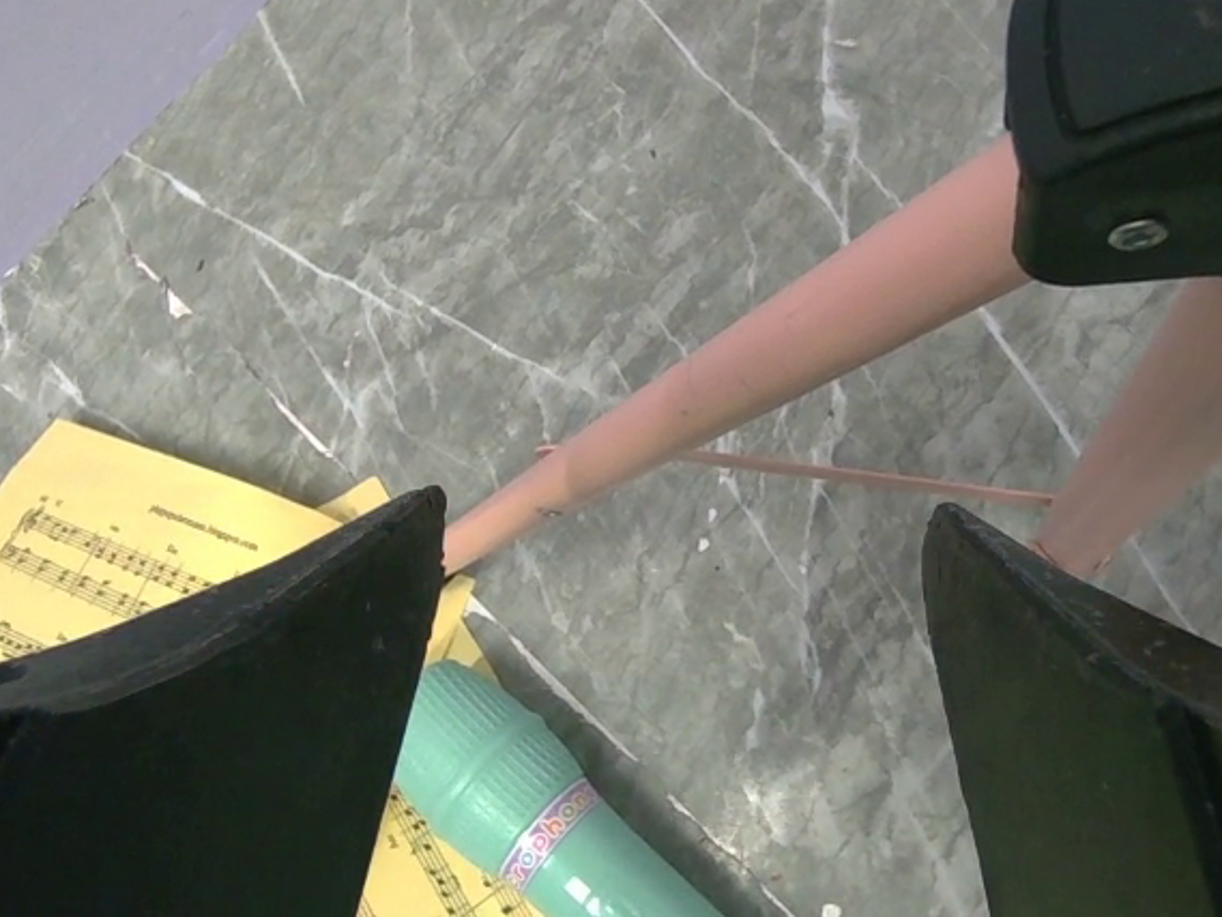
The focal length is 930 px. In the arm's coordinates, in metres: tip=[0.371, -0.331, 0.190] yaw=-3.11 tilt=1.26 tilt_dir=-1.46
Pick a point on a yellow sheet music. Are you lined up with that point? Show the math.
Yellow sheet music: pixel (110, 529)
Spot straight below the gripper: (808, 641)
Gap right in the picture ≈ -0.267 m
Gap up in the picture ≈ 0.040 m
Picture right, in the arm's axes = (cos(yaw), sin(yaw)) = (cos(-3.11), sin(-3.11)) = (-1.000, -0.032)
Picture up, in the arm's axes = (-sin(yaw), cos(yaw)) = (0.032, -1.000)
Move = gap right × picture right + gap up × picture up = -0.267 × (-1.000, -0.032) + 0.040 × (0.032, -1.000) = (0.268, -0.031) m
New position = tip + move = (0.371, -0.331) + (0.268, -0.031) = (0.639, -0.362) m
Length of the move = √(0.268² + (-0.031)²) = 0.270 m
Lined up (within 0.02 m)? 0.270 ≥ 0.02, so no
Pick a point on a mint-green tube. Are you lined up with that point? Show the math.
Mint-green tube: pixel (490, 778)
Spot straight below the gripper: (808, 641)
Gap right in the picture ≈ -0.091 m
Gap up in the picture ≈ -0.044 m
Picture right, in the arm's axes = (cos(yaw), sin(yaw)) = (cos(-3.11), sin(-3.11)) = (-1.000, -0.032)
Picture up, in the arm's axes = (-sin(yaw), cos(yaw)) = (0.032, -1.000)
Move = gap right × picture right + gap up × picture up = -0.091 × (-1.000, -0.032) + (-0.044) × (0.032, -1.000) = (0.090, 0.047) m
New position = tip + move = (0.371, -0.331) + (0.090, 0.047) = (0.461, -0.284) m
Length of the move = √(0.090² + 0.047²) = 0.102 m
Lined up (within 0.02 m)? 0.102 ≥ 0.02, so no
